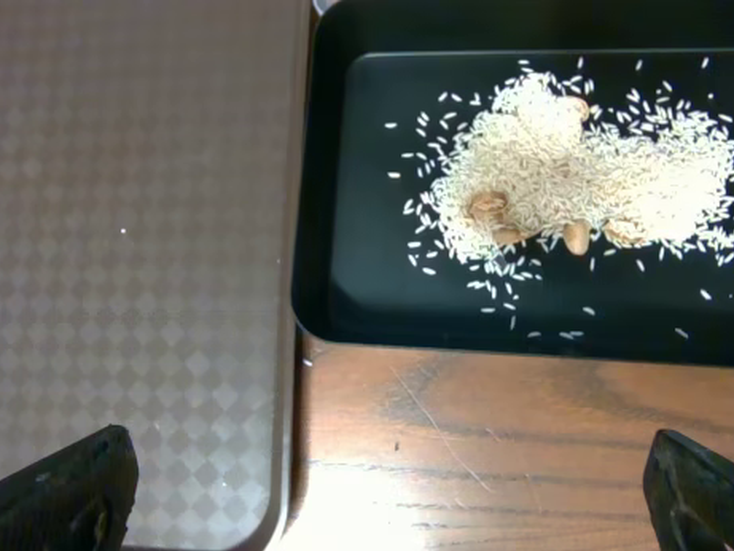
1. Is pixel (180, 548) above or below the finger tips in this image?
below
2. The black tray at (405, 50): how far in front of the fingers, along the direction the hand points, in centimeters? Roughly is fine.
27 cm
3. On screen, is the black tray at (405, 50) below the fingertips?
no
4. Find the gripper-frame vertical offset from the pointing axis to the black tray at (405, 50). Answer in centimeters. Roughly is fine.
7 cm up
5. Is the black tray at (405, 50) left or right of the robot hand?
right
